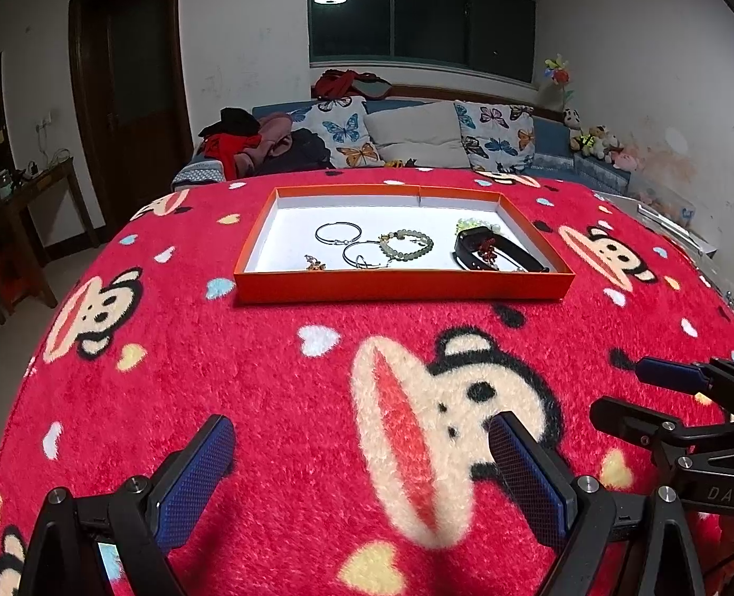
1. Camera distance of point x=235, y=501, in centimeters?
~13.5 centimeters
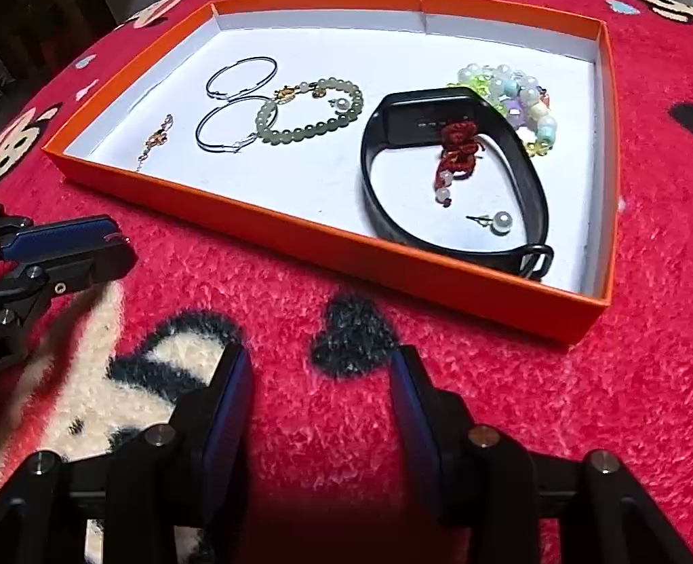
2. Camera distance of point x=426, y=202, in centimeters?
~16.0 centimeters
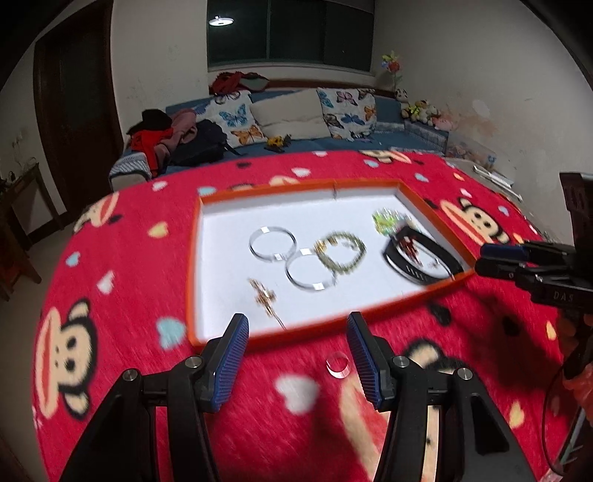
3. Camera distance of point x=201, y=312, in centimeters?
~18.1 centimeters
